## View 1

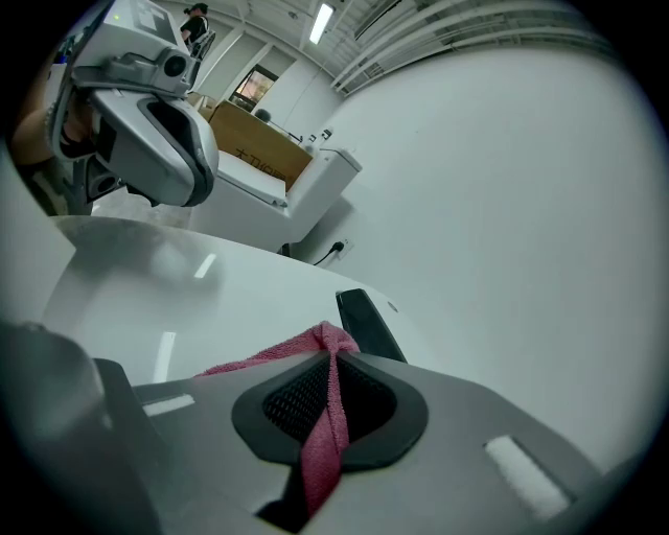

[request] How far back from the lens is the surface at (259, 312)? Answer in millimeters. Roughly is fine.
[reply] Maybe 121 millimeters.
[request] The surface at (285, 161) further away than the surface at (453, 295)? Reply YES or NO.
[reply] YES
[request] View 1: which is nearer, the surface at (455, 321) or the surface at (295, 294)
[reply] The closer one is the surface at (295, 294).
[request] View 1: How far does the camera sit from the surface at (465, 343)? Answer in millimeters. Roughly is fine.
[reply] Maybe 240 millimeters.
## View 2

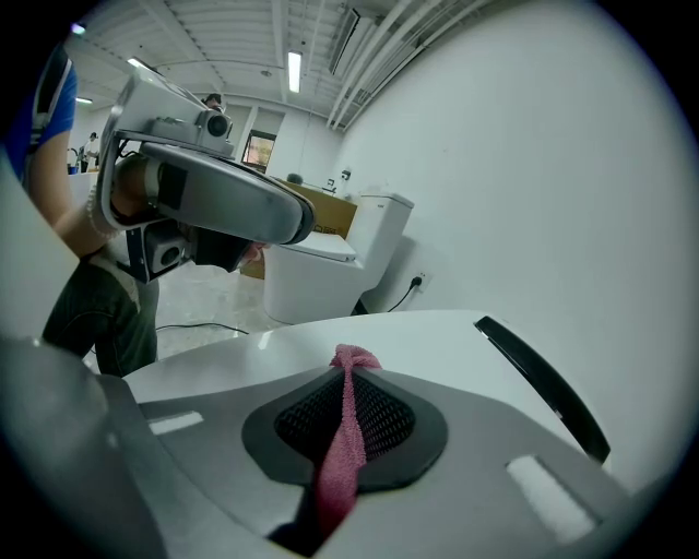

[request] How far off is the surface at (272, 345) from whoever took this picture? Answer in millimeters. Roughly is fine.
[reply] I'd say 133 millimeters.
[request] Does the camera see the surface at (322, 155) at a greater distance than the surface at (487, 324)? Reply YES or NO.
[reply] YES
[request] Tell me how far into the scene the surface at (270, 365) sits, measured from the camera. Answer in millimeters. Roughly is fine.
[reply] Roughly 116 millimeters.
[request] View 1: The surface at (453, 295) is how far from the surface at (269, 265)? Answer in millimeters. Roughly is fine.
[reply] Approximately 358 millimeters.
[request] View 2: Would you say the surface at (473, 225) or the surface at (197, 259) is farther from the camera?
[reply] The surface at (473, 225).
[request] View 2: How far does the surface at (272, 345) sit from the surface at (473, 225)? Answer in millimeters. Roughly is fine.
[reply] About 661 millimeters apart.
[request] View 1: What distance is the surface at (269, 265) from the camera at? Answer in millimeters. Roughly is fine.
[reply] About 169 millimeters.
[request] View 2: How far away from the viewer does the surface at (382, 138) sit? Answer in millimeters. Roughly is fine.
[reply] It's about 1273 millimeters away.
